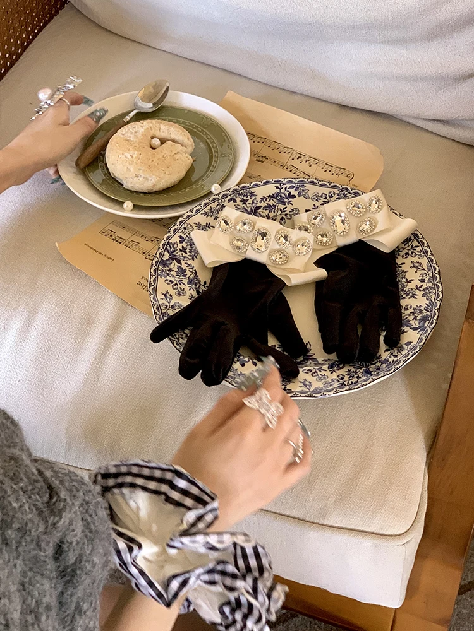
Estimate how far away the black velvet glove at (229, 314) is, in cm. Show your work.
Opposite edges: (150, 339), (303, 339)
Actual size ≈ 15.3 cm
Apparent size = 303 − 150 = 153 px
Focal length ≈ 570 px
Depth = focal length × actual size ÷ apparent size = 570 × 15.3 ÷ 153 = 57.0 cm
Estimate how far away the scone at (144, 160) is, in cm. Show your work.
Opposite edges: (104, 157), (192, 157)
Actual size ≈ 10.9 cm
Apparent size = 192 − 104 = 88 px
Depth = focal length × actual size ÷ apparent size = 570 × 10.9 ÷ 88 = 70.6 cm
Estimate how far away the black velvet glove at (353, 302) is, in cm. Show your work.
Opposite edges: (359, 241), (360, 362)
Actual size ≈ 12.6 cm
Apparent size = √((360 − 359)² + (362 − 241)²) = 121 px
Depth = focal length × actual size ÷ apparent size = 570 × 12.6 ÷ 121 = 59.4 cm
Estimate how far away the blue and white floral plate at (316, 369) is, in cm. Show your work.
Opposite edges: (148, 288), (442, 288)
Actual size ≈ 31.5 cm
Apparent size = 442 − 148 = 294 px
Depth = focal length × actual size ÷ apparent size = 570 × 31.5 ÷ 294 = 61.1 cm
